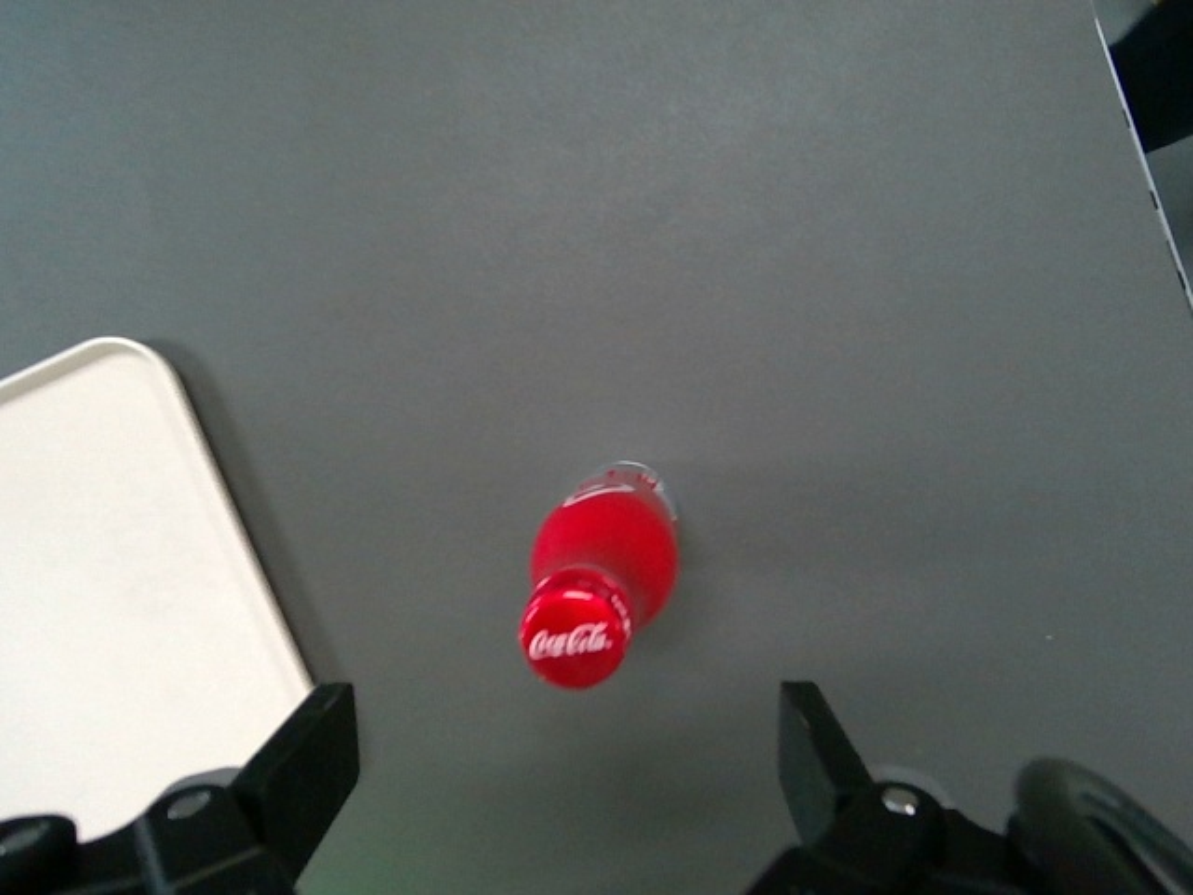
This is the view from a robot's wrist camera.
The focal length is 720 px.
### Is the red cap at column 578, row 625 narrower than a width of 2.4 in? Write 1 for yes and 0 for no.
1

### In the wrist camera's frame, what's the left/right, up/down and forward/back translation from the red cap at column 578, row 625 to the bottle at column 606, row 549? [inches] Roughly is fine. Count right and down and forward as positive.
(0, 0, 2)

